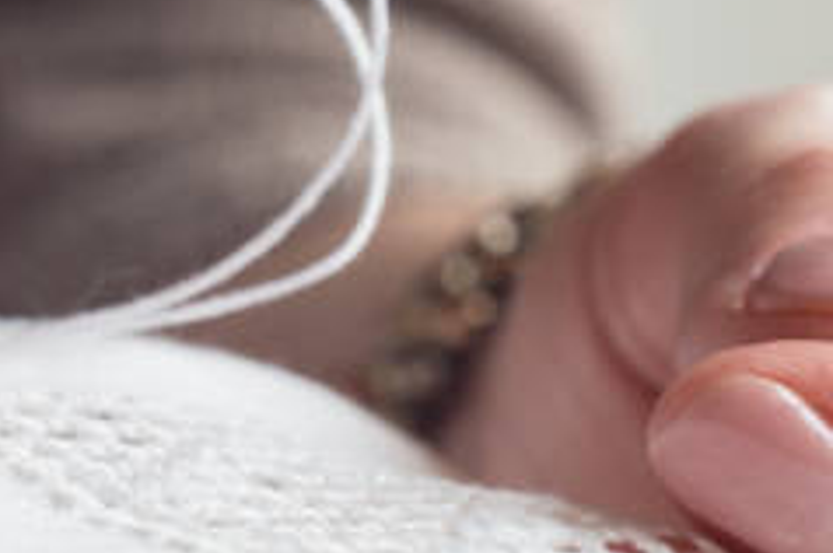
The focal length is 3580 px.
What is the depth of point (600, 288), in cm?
26.7
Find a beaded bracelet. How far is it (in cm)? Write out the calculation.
Pixel: (460, 309)
Opposite edges: (379, 411), (600, 162)
Size in the image = sqrt((600 - 379)^2 + (411 - 162)^2) = 333 px
True size ≈ 2.6 cm
Depth = focal length * true size / size in the image = 3580 * 2.6 / 333 = 28.0 cm
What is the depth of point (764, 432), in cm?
22.7
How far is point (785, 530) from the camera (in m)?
0.229
